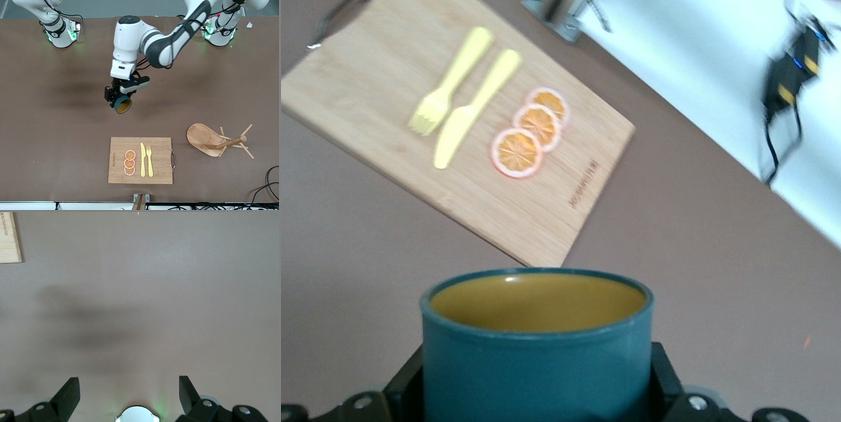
What's the depth of the cup at (538, 362) in this frame?
a) 95 mm b) 46 mm c) 22 mm

a)

What's the depth of the point at (549, 417) in this frame?
a) 59 mm b) 96 mm c) 37 mm d) 23 mm

b)

What's the depth of the point at (592, 197) in this frame?
a) 765 mm b) 1243 mm c) 470 mm d) 289 mm

c)

What's the depth of the point at (595, 403) in this frame?
a) 101 mm b) 199 mm c) 393 mm

a)

What's the depth of the point at (829, 250) in this frame?
a) 650 mm b) 301 mm

a)

What's the depth of the point at (658, 277) in this frame?
a) 500 mm b) 1015 mm

a)

Work out how far the point at (595, 403) is from the cup at (538, 362). A rough figure will do.

20 mm

